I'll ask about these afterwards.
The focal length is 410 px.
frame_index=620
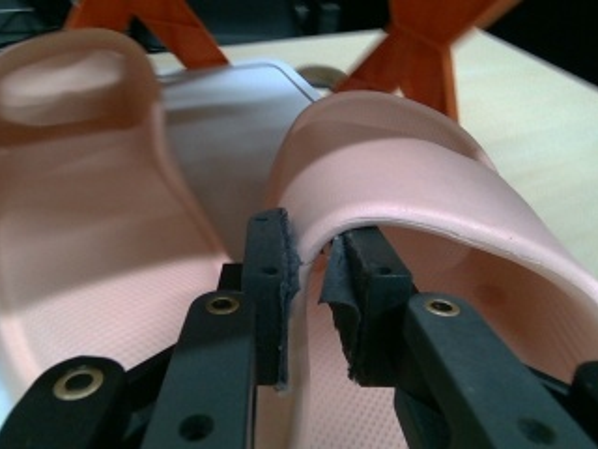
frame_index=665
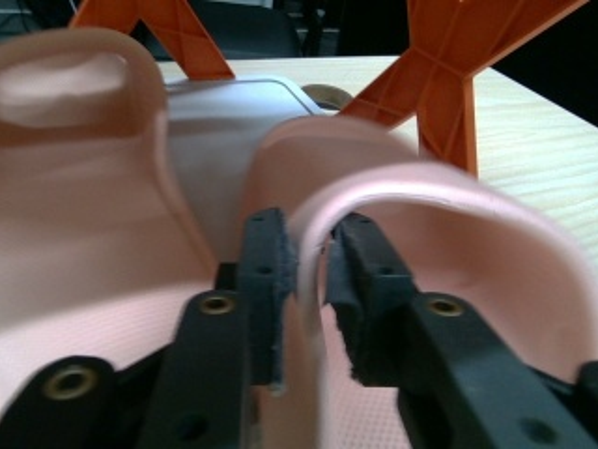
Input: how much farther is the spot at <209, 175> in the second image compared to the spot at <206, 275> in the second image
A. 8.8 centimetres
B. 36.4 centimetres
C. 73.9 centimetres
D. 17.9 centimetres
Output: A.
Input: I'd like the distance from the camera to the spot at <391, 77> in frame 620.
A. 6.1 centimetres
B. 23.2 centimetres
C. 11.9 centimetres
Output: B.
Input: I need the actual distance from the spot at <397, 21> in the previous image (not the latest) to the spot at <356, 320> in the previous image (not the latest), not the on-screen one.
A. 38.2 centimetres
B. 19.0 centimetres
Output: B.
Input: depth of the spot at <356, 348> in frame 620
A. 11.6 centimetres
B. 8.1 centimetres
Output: B.
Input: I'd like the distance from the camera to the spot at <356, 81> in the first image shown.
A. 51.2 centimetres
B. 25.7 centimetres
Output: B.
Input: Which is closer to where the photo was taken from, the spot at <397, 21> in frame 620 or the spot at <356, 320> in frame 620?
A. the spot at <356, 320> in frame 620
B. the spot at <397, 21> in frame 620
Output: A.
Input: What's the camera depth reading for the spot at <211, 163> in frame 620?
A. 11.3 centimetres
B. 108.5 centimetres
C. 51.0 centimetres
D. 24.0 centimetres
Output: D.
